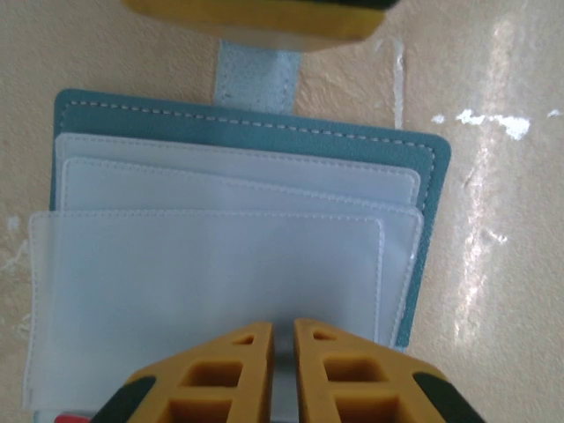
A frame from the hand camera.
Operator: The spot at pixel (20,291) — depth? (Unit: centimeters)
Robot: 10.3 centimeters
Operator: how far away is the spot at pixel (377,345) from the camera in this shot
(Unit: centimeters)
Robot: 7.4 centimeters
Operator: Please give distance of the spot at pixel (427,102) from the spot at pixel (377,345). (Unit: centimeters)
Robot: 6.3 centimeters
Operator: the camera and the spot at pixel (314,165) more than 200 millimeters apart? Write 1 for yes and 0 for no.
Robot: 0
